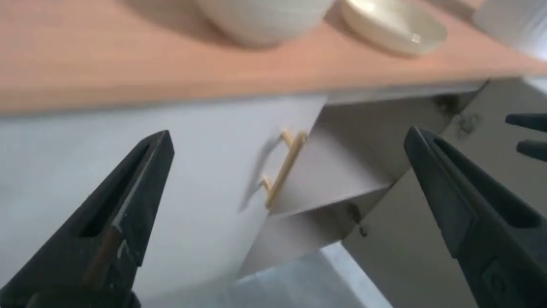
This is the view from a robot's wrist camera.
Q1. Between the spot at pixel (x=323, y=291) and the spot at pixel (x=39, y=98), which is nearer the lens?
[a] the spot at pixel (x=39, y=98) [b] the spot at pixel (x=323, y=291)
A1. a

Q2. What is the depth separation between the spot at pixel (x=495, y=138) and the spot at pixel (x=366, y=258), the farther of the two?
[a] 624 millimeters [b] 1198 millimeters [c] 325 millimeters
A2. c

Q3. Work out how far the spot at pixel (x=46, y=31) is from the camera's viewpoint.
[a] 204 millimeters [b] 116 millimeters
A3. a

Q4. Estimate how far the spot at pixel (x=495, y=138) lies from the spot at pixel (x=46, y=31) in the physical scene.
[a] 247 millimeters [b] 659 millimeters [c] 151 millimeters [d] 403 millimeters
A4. b

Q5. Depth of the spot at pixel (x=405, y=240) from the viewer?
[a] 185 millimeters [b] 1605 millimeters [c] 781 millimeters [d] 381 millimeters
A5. c

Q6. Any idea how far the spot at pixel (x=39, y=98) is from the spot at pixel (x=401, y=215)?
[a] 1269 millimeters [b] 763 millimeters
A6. b

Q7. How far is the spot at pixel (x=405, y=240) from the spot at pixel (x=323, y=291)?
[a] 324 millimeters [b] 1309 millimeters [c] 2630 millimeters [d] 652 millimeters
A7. a

